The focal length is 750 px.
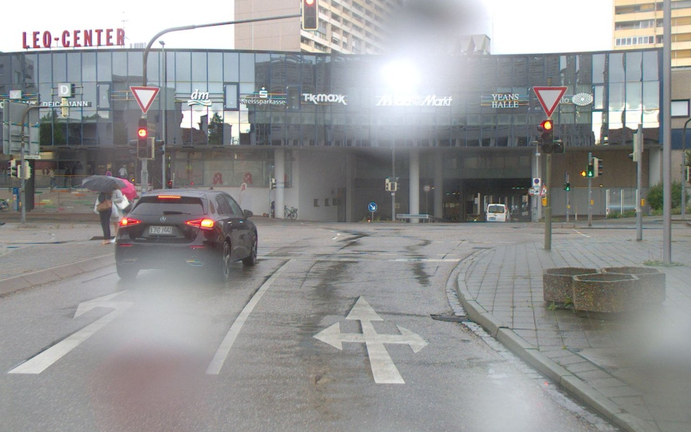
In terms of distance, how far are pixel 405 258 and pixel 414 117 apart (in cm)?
4447

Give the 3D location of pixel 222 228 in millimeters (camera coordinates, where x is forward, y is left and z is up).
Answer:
(11702, 1933, -179)

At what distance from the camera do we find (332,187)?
69.9m

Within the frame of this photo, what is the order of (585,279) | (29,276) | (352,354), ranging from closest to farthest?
(352,354) → (585,279) → (29,276)

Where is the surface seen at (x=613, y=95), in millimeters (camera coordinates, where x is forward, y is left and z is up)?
(57868, -20618, 8875)

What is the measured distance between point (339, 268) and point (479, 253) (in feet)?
16.7

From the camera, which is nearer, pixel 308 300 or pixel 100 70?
pixel 308 300

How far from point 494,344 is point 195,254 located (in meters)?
5.39

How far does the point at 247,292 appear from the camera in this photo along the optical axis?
11042mm

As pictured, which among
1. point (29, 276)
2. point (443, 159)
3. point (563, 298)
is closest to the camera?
point (563, 298)

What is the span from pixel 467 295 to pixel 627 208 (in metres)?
58.4

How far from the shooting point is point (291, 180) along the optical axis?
207ft

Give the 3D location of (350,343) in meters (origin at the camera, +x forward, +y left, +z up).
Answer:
(7.51, -0.05, -1.21)

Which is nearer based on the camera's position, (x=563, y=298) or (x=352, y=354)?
(x=352, y=354)

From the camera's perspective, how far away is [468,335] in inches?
328

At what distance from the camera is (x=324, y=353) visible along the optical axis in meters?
7.30

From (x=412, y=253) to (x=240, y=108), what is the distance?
41.4 metres

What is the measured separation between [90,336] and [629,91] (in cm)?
5653

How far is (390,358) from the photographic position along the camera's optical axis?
704cm

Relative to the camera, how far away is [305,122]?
5792 cm

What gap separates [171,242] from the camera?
11583 mm

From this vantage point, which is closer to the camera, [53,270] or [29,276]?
[29,276]

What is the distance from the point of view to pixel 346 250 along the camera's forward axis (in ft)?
59.3
